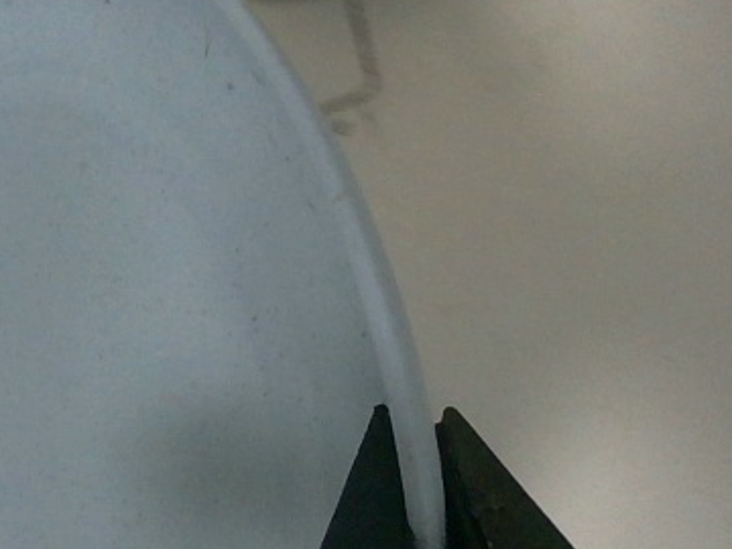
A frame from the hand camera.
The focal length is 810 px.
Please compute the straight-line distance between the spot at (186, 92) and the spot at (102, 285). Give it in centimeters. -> ~3.7 cm
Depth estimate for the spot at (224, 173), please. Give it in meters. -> Its depth is about 0.122 m.
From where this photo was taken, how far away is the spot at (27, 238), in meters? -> Looks like 0.147 m.
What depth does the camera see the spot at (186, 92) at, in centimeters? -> 12.5 cm or so.
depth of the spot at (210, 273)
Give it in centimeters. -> 12.5 cm from the camera.
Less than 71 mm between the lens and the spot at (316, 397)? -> Nope
